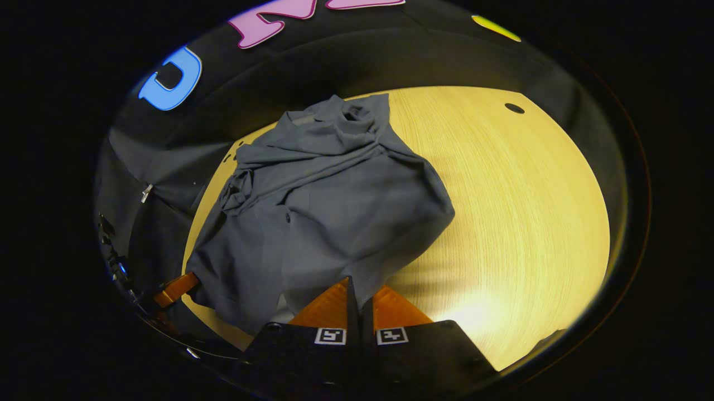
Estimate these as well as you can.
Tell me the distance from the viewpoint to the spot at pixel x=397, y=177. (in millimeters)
253mm
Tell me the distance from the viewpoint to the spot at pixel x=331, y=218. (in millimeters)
248mm
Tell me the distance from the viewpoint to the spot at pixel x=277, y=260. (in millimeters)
240mm
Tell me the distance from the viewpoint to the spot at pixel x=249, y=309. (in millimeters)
207mm
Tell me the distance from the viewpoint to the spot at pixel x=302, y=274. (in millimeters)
210mm
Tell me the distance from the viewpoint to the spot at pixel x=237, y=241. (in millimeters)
284mm
